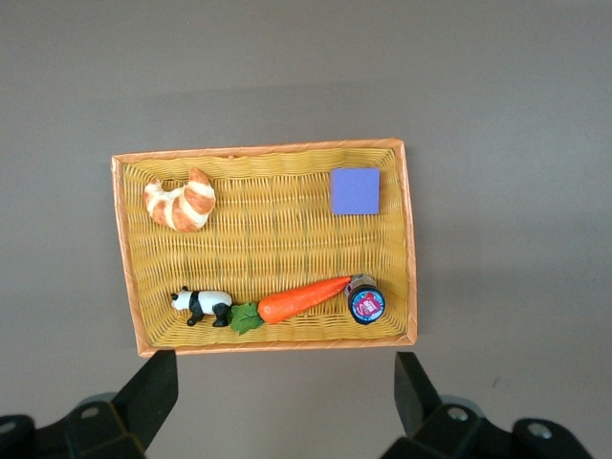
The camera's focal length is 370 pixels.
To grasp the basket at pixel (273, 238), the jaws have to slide left.
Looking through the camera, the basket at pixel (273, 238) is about 56.0cm away.
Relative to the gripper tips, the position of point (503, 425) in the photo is lower.
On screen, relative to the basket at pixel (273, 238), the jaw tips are lower.
